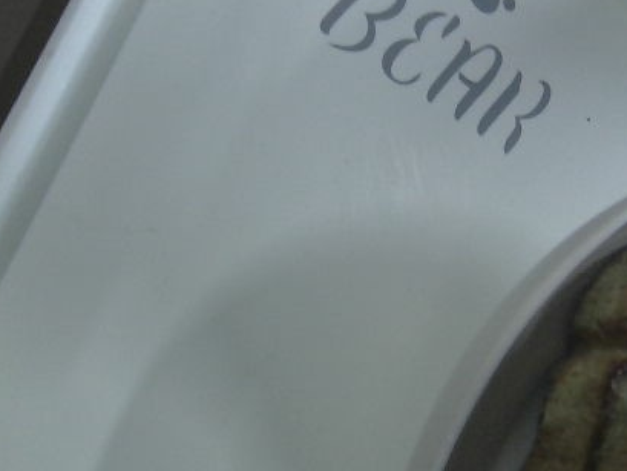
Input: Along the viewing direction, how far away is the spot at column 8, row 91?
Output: Roughly 18.7 centimetres from the viewpoint.
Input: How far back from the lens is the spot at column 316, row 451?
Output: Close to 21.4 centimetres.
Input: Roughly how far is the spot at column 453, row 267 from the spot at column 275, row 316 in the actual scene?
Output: approx 6.3 centimetres
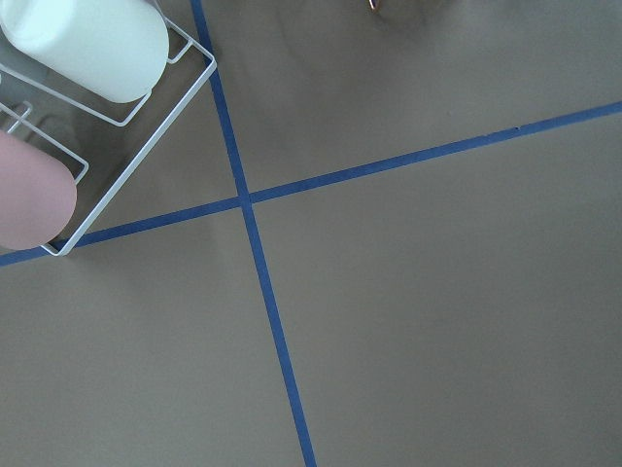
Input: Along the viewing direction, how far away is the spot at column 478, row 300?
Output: Roughly 42.6 centimetres from the viewpoint.
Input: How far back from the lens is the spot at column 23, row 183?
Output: Close to 31.0 centimetres.
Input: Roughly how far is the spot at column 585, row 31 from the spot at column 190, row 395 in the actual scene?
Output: approx 50.9 centimetres
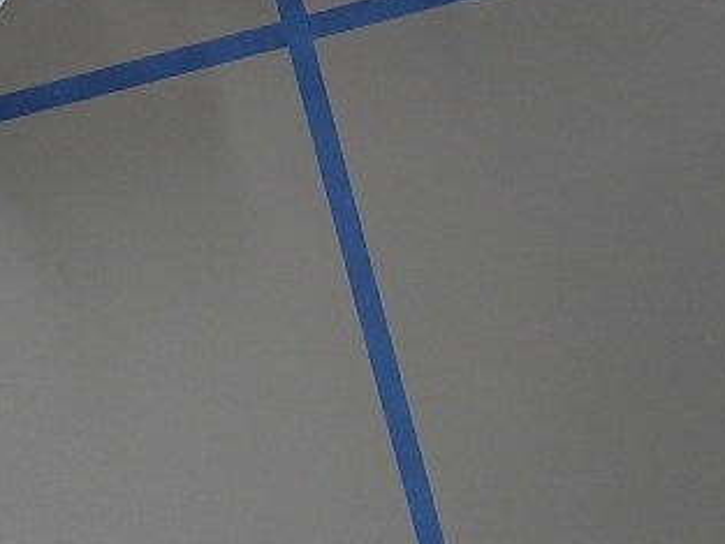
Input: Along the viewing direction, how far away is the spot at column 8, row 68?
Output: Roughly 41.0 centimetres from the viewpoint.
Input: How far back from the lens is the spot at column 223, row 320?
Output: Close to 41.6 centimetres.
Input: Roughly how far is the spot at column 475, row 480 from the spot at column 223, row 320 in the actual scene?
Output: approx 11.5 centimetres
